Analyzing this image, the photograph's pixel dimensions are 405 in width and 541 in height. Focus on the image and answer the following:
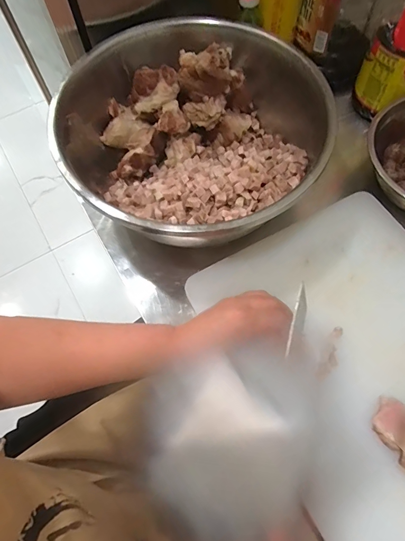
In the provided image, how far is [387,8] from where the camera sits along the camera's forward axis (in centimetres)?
62.3

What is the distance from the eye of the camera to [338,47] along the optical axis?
0.590m

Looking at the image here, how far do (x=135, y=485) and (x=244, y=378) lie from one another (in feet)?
0.638

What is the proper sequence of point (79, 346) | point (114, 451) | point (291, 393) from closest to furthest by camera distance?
point (79, 346), point (291, 393), point (114, 451)

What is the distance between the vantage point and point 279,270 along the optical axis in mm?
490

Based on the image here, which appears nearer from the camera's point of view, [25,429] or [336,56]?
[25,429]

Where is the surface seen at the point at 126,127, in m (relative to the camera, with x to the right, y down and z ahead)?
(-0.117, -0.219, 0.574)

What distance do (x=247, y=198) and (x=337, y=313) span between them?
17.9 cm

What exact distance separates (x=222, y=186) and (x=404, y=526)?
408 mm

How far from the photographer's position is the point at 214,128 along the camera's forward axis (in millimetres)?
566

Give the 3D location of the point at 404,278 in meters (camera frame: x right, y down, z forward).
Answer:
(0.261, 0.011, 0.482)

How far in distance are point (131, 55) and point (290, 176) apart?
297 mm

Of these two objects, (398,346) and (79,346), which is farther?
(398,346)

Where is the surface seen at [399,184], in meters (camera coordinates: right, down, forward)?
(0.286, -0.124, 0.541)

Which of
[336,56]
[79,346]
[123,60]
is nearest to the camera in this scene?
[79,346]

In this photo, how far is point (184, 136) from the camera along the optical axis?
0.538 meters

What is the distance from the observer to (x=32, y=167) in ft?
7.124

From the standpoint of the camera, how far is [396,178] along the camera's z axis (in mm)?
541

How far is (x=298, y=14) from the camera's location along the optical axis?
568mm

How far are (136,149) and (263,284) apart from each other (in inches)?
10.83

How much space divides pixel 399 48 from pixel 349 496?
557 millimetres

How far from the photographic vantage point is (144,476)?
466 millimetres

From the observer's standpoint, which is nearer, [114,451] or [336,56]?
[114,451]
